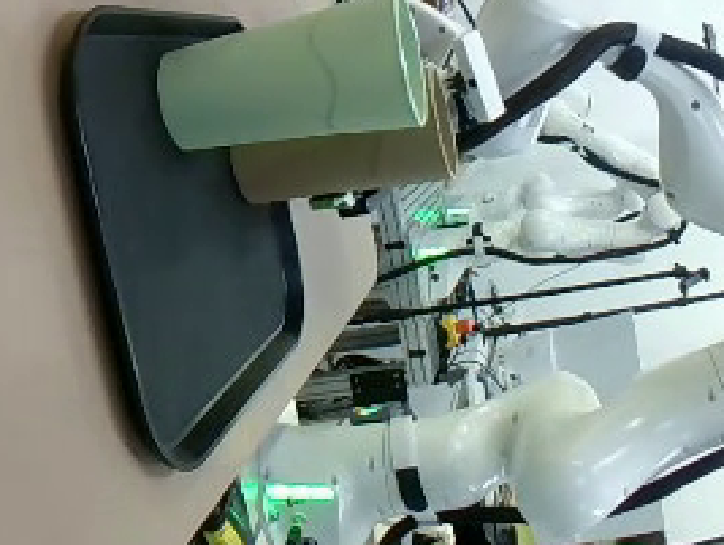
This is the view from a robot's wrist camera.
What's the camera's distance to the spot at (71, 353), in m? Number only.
0.457

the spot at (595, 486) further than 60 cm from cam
yes

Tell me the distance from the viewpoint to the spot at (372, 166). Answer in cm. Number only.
68.7

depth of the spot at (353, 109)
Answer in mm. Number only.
560

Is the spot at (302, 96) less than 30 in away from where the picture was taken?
yes

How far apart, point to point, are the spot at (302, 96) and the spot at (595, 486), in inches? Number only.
23.4

